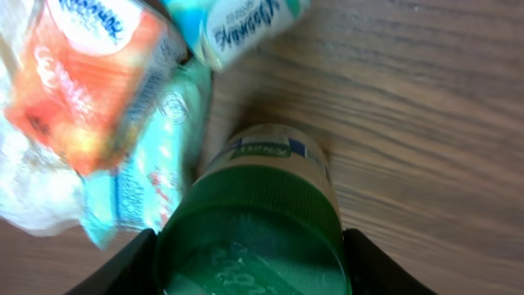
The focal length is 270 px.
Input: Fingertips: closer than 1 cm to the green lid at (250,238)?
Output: no
